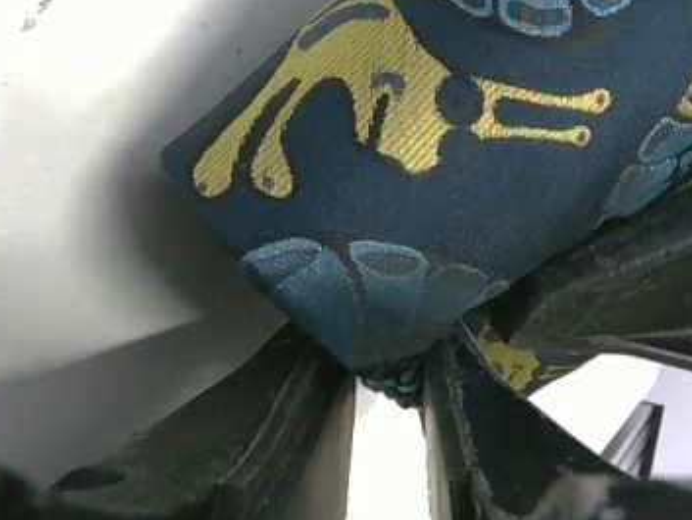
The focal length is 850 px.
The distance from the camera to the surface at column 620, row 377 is 529 mm.
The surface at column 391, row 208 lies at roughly 107 mm from the camera.
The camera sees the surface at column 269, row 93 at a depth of 111 mm.
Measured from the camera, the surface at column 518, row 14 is 106 mm away.
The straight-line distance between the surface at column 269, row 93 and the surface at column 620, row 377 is 467 mm.
